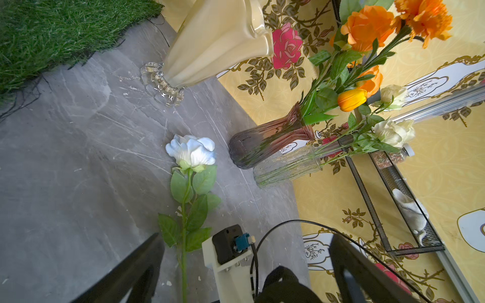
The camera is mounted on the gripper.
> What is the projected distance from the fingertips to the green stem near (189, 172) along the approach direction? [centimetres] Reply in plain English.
Along where the gripper points, the separation between its tips and the green stem near (189, 172) is 19.6 centimetres.
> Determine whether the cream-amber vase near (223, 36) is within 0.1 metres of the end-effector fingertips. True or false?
False.
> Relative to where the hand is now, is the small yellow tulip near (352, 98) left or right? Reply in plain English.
Relative to the gripper, the small yellow tulip near (352, 98) is on the right.
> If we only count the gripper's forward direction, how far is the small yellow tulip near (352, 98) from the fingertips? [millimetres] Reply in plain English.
Along where the gripper points, the separation between its tips and the small yellow tulip near (352, 98) is 238 millimetres.
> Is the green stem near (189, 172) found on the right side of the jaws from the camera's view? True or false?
False.
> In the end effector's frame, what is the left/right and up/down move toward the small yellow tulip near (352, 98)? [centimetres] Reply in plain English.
To center the small yellow tulip near (352, 98) on the tool axis, the gripper moves 19.1 centimetres right and 2.6 centimetres up.
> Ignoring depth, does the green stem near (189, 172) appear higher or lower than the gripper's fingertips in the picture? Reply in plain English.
The green stem near (189, 172) is higher in the picture.
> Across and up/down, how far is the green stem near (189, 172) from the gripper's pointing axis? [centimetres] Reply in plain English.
Aligning the claw with the green stem near (189, 172) in the gripper frame takes 10.0 centimetres left and 9.1 centimetres down.
